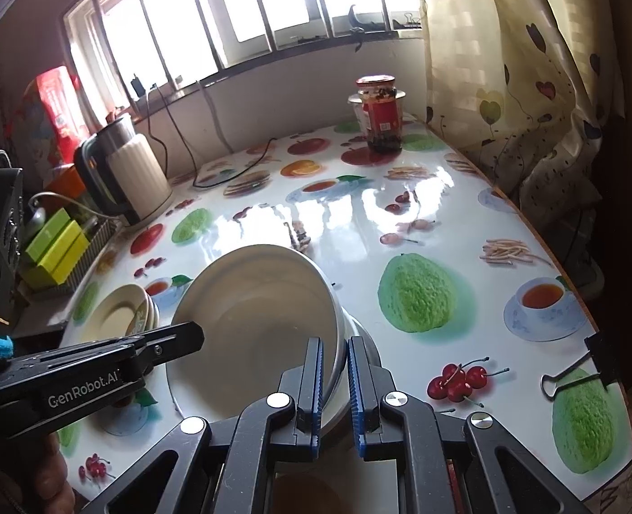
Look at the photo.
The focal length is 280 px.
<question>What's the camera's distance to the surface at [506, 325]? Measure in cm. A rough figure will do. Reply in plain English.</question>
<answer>Roughly 19 cm from the viewpoint.</answer>
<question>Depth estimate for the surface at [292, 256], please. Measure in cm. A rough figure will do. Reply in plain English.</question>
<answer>Its depth is about 15 cm.</answer>
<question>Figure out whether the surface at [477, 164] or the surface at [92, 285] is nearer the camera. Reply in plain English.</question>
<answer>The nearer one is the surface at [92, 285].</answer>
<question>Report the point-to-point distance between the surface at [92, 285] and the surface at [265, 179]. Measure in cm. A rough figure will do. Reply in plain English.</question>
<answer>Somewhere around 41 cm.</answer>
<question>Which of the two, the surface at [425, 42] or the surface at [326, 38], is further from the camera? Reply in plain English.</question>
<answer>The more distant is the surface at [326, 38].</answer>
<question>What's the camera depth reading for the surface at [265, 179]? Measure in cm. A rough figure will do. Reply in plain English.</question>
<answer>49 cm or so.</answer>
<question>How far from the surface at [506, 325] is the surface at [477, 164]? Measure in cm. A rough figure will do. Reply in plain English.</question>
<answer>roughly 45 cm</answer>
